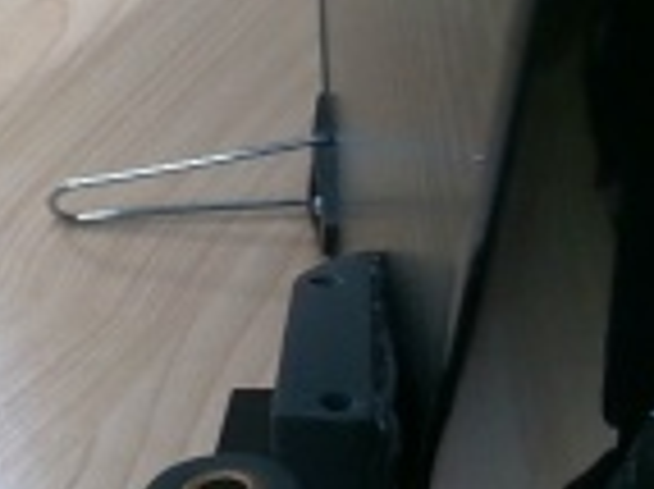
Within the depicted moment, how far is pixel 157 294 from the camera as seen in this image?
9.93 inches

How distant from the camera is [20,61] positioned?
0.927ft

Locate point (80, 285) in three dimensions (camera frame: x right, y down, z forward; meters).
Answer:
(-0.061, 0.010, 0.247)

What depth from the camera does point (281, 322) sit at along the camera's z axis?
10.20 inches

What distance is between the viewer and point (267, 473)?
76 millimetres

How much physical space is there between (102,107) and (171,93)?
0.021 metres

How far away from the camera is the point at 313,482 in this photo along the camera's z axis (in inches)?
3.22

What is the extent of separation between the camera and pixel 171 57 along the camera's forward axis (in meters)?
0.303

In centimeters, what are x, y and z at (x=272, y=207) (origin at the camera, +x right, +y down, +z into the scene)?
(-1.5, -1.0, 28.0)

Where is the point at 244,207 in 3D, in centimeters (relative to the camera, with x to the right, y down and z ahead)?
(-2.2, -1.0, 27.7)

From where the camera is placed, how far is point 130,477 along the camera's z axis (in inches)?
8.74

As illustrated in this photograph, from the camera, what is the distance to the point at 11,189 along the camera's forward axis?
0.257m

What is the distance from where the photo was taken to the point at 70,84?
28.4 cm
